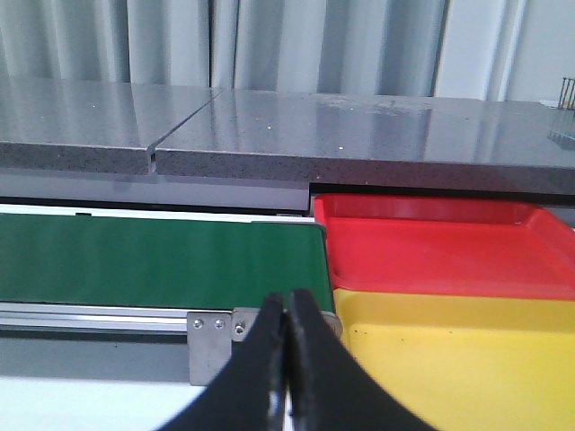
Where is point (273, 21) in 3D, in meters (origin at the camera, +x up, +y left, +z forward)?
(0.483, 0.029, 1.175)

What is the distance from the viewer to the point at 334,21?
1161mm

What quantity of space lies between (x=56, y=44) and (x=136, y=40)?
227 millimetres

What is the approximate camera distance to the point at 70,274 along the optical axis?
361 mm

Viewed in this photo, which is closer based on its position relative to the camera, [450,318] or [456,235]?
[450,318]

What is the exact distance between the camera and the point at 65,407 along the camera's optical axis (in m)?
0.325

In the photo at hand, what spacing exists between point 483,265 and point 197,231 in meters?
0.341

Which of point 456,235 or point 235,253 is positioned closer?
point 235,253

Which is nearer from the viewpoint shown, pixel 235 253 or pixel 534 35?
pixel 235 253

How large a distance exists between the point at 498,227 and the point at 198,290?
0.473m

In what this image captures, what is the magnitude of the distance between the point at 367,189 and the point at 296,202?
104 mm

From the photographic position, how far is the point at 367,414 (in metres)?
0.063

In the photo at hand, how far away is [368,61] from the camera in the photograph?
1.187 m

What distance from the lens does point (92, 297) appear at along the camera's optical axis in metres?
0.334

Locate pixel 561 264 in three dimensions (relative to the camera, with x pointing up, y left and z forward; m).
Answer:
(-0.072, -0.334, 0.539)

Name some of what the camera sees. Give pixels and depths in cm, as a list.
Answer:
- red tray [450,241]: 58.9 cm
- yellow tray [450,360]: 37.9 cm

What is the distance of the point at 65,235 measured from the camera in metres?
0.424

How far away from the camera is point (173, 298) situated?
337 millimetres
